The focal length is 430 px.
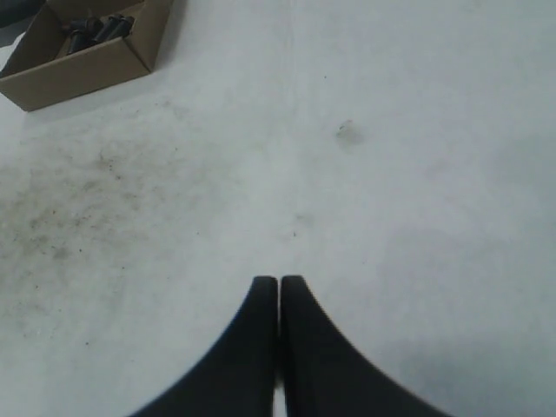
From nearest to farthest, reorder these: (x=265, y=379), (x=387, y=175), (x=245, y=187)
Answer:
1. (x=265, y=379)
2. (x=387, y=175)
3. (x=245, y=187)

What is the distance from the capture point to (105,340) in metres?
0.235

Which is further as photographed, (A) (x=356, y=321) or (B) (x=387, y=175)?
(B) (x=387, y=175)

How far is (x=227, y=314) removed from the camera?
0.219 metres

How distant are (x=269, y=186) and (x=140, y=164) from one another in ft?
0.367

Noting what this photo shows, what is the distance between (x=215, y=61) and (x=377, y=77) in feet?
0.474

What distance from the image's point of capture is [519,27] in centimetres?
26.1

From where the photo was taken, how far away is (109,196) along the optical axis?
304 millimetres

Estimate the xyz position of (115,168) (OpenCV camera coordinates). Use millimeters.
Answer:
(-121, -16, 321)

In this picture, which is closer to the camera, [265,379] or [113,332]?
[265,379]

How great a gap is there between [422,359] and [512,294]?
4.6cm

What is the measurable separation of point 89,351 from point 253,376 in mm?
200

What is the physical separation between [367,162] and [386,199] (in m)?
0.029

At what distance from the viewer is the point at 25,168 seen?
1.190 feet

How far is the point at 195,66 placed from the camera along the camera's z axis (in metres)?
0.363

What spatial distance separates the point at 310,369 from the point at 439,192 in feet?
0.541

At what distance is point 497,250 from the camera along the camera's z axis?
0.190 metres

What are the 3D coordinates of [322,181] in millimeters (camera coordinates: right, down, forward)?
(26, -5, 246)

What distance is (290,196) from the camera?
248 millimetres

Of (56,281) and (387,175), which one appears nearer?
(387,175)

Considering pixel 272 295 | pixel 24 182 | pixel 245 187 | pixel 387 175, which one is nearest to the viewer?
pixel 272 295

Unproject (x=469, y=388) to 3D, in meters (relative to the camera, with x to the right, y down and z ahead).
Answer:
(0.073, 0.076, 0.164)

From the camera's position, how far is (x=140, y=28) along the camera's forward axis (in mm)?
381
